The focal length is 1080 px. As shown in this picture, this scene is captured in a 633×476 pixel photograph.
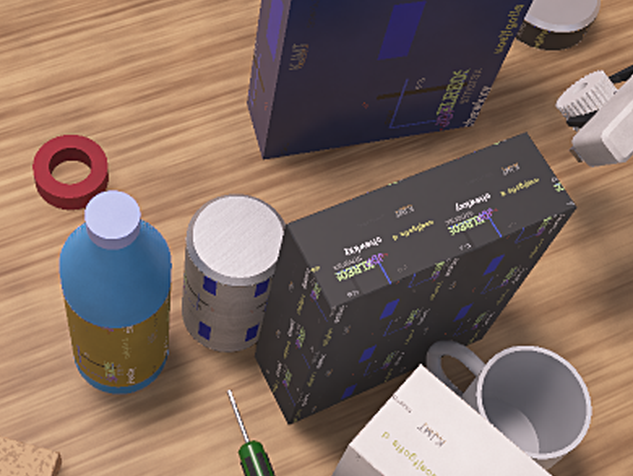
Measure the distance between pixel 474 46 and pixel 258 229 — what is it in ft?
0.74

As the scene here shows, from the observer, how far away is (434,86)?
82.2 cm

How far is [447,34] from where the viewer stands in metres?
0.76

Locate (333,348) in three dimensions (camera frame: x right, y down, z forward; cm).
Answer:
(1.0, 6.6, 64.2)

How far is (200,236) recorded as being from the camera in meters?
0.68

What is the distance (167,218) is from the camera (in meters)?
0.82

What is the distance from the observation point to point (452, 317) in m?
0.71

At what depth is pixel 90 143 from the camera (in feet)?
2.68

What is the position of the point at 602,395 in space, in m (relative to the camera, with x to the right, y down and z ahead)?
(0.211, 0.116, 0.801)

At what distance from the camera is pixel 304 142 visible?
2.771 feet

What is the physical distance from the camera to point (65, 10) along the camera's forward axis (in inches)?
35.18

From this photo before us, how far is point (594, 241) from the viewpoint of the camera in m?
0.86

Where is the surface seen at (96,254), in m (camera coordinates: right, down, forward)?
(-0.124, 0.009, 0.602)
